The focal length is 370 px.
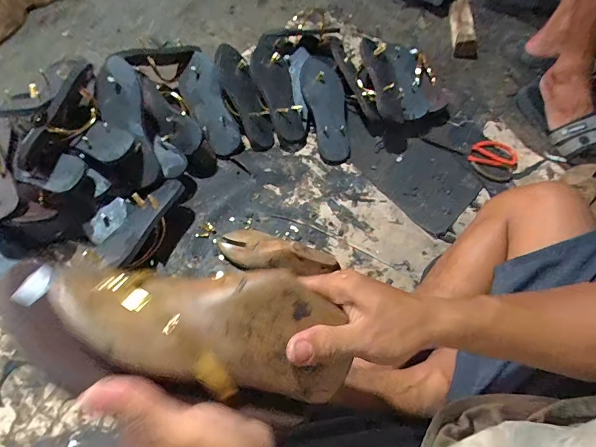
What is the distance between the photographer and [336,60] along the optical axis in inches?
34.66

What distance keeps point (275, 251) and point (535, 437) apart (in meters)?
0.433

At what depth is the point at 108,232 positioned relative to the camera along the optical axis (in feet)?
2.210

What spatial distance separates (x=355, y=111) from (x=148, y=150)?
1.493 feet

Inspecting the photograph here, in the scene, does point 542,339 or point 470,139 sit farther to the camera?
point 470,139

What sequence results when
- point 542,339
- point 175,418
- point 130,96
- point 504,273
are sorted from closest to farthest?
1. point 175,418
2. point 542,339
3. point 504,273
4. point 130,96

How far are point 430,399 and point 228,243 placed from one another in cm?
41.8

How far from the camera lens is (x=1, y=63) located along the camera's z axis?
1.031 meters

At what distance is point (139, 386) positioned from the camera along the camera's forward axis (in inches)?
8.88

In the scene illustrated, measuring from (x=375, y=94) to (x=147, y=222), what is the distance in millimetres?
534

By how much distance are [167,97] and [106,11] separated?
623mm

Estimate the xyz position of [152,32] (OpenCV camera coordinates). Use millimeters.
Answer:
(-437, -573, 1115)

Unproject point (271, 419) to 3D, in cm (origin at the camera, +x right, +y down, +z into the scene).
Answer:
(-2.0, 14.9, 28.2)

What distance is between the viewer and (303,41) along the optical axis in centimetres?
90.0

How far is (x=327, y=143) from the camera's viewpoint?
0.813 metres

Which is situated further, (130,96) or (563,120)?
(563,120)

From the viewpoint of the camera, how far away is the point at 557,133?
0.790 m

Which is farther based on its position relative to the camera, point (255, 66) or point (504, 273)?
point (255, 66)

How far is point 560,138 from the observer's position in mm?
791

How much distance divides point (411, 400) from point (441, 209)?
0.400 metres

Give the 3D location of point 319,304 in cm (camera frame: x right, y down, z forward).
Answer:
(1.6, 6.2, 28.3)

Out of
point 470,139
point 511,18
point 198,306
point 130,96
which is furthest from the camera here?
point 511,18

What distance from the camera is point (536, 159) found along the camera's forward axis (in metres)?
0.799
